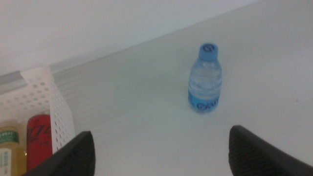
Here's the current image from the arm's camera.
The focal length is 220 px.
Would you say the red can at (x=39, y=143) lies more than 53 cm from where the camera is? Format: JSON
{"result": false}
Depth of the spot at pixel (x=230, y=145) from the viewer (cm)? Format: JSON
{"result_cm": 11.8}
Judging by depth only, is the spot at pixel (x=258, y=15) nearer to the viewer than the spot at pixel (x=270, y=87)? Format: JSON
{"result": false}
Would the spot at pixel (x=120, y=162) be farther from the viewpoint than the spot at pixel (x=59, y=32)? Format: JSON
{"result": false}
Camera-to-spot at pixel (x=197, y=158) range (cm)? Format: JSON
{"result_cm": 42.4}
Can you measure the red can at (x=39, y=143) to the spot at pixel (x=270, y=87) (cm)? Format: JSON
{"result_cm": 49.3}
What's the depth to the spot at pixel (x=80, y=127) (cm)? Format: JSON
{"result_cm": 49.3}
